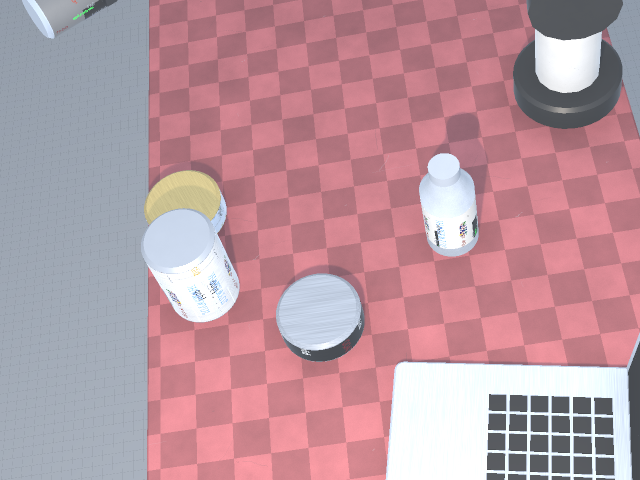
- the bottle seen at (449, 206) depth value (cm): 104.0
- the can seen at (320, 317) distance from lens (cm): 106.3
- camera-nearest of pixel (529, 479) and pixel (510, 139): pixel (529, 479)
- measured depth of pixel (481, 371) (cm): 103.0
- the can seen at (320, 317) ↔ the bottle seen at (449, 206) distance (cm): 16.5
- depth order pixel (587, 82) vs pixel (436, 469) - farther: pixel (587, 82)
